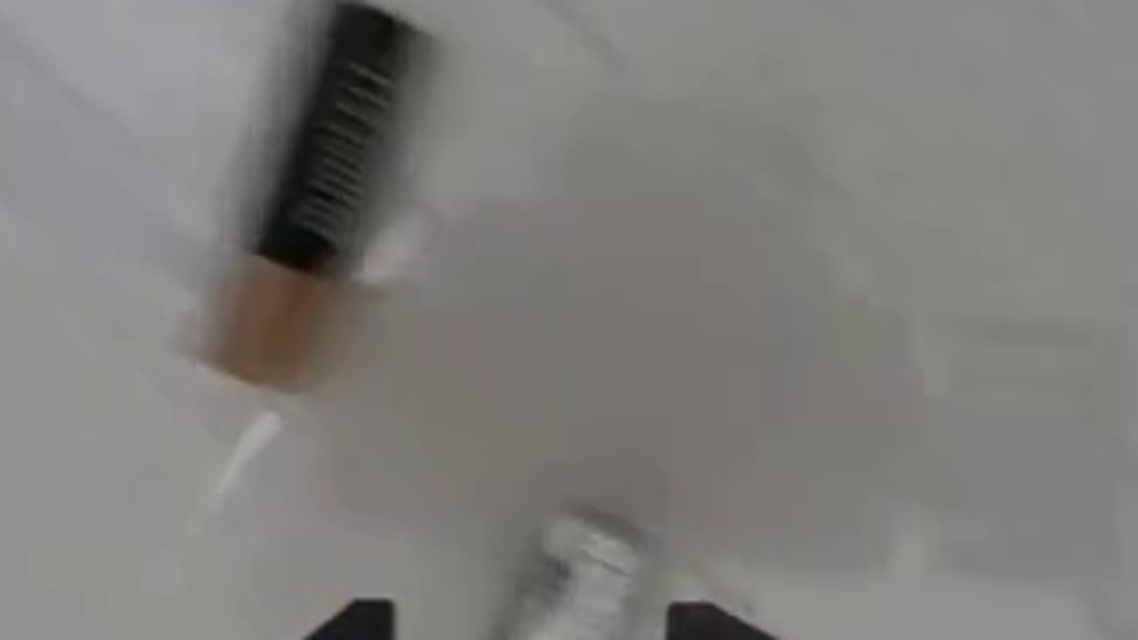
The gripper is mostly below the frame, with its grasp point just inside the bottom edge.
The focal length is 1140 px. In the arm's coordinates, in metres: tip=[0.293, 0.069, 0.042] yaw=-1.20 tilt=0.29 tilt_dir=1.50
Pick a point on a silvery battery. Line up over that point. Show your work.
Silvery battery: pixel (565, 627)
Going straight down, the gripper lands at: (597, 506)
Gap right in the picture: about -0.003 m
Gap up in the picture: about -0.017 m
Picture right, in the arm's axes = (cos(yaw), sin(yaw)) = (cos(-1.20), sin(-1.20)) = (0.362, -0.932)
Picture up, in the arm's axes = (-sin(yaw), cos(yaw)) = (0.932, 0.362)
Move = gap right * picture right + gap up * picture up = -0.003 * (0.362, -0.932) + (-0.017) * (0.932, 0.362) = (-0.017, -0.003) m
Goal = tip + move = (0.293, 0.069) + (-0.017, -0.003) = (0.276, 0.066) m
Length of the move = sqrt((-0.017)^2 + (-0.003)^2) = 0.017 m
Lined up before the move (within 0.02 m)? 0.017 < 0.02, so yes
